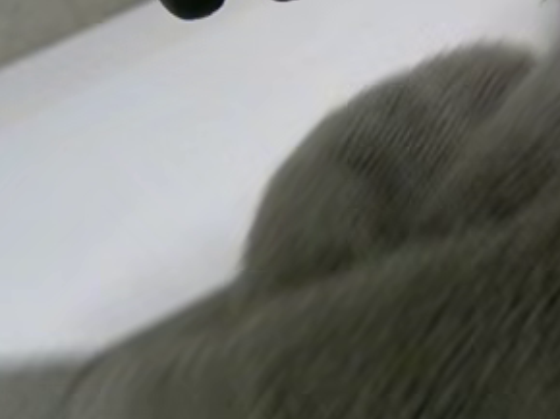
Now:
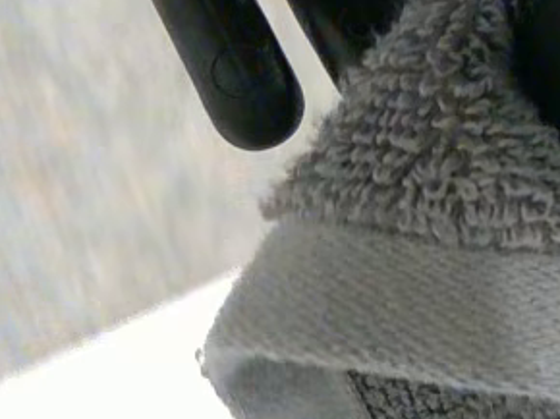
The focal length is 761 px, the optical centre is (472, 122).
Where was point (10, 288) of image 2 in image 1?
out of view
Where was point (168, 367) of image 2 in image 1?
out of view
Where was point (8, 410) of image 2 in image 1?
out of view
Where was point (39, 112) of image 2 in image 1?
out of view
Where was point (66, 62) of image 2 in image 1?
out of view
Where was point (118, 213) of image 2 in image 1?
out of view
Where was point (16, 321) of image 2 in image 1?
out of view
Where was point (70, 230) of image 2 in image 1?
out of view
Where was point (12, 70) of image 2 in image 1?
out of view
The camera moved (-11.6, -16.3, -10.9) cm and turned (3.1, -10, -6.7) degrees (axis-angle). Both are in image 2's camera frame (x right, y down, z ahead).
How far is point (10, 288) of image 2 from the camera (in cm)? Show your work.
Match in image 1: out of view, so can't triangulate
Depth by eye ≈ 63.4 cm
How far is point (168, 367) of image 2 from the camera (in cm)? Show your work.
Match in image 1: out of view, so can't triangulate
Depth by eye ≈ 62.9 cm
